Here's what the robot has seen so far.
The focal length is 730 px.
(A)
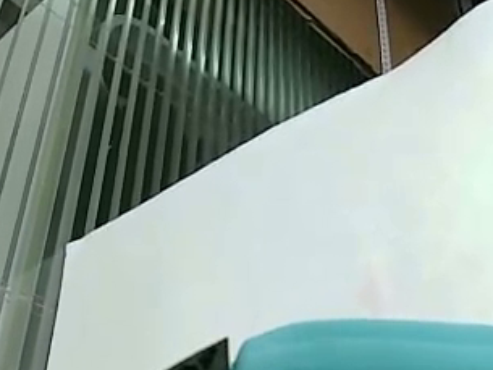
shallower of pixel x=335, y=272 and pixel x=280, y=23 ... Pixel x=335, y=272.
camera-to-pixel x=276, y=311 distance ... 0.42 metres.
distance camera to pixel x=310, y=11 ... 1.24 metres.
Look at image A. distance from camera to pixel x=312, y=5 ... 1.25 metres.
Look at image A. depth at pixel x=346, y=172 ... 0.44 metres.
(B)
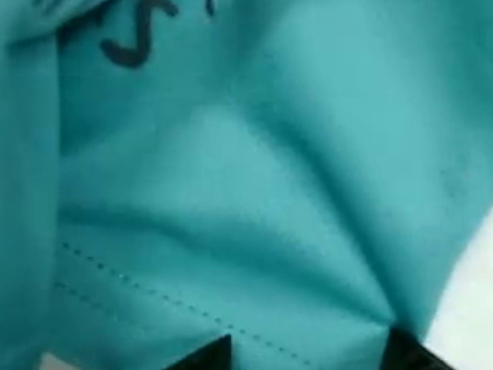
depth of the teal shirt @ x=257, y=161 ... 0.12 metres.
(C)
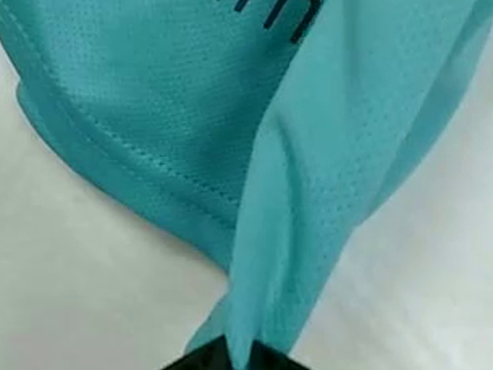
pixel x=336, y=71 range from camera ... 0.15 metres.
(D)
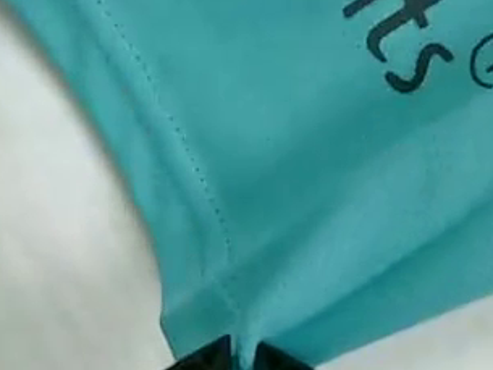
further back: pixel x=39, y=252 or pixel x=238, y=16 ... Pixel x=39, y=252.
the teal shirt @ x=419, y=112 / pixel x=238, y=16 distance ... 0.05 metres.
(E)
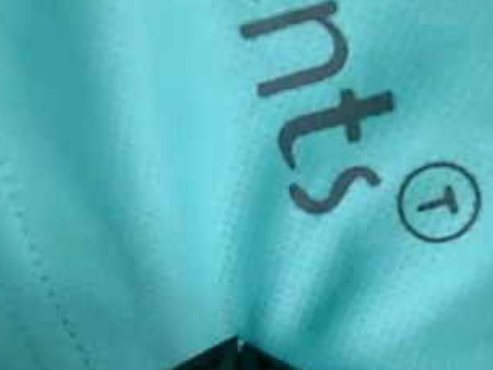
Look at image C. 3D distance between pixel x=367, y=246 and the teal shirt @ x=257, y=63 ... 0.06 metres.
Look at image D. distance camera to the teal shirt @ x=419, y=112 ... 0.16 metres.
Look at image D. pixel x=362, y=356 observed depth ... 0.18 metres.
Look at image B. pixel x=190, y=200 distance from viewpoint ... 0.12 metres.
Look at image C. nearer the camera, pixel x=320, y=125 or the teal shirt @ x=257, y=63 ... Pixel x=320, y=125.
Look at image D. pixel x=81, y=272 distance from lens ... 0.19 metres.
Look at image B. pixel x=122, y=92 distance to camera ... 0.12 metres.
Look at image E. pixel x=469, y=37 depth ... 0.12 metres.
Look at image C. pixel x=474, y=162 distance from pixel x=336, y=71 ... 0.06 metres.
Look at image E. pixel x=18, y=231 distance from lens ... 0.12 metres.
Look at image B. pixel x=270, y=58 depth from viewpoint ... 0.11 metres.
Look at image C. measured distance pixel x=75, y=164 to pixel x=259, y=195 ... 0.09 metres.
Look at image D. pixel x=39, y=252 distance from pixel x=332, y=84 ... 0.09 metres.
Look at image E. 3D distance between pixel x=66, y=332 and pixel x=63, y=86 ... 0.04 metres.
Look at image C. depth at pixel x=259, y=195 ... 0.15 metres.
